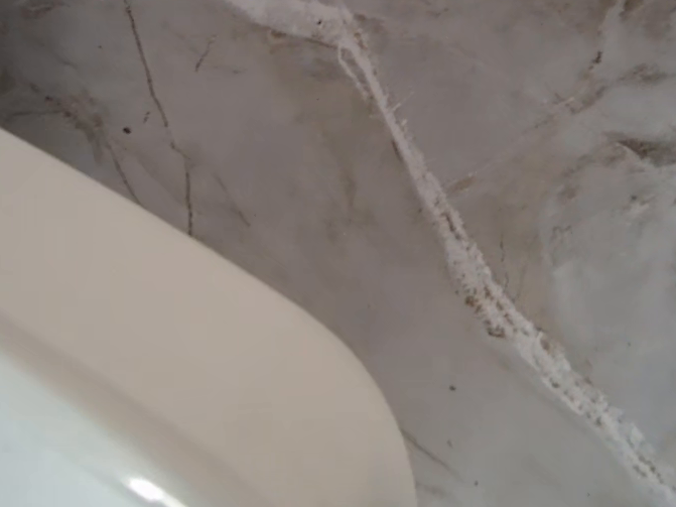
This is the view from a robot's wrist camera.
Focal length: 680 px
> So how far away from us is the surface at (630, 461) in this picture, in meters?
0.207
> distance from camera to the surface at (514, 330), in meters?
0.218
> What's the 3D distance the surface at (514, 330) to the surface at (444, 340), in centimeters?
2.3
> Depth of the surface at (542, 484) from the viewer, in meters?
0.216
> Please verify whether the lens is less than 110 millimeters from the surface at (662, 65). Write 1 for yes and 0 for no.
0
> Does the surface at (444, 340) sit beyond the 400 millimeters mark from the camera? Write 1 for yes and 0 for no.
0
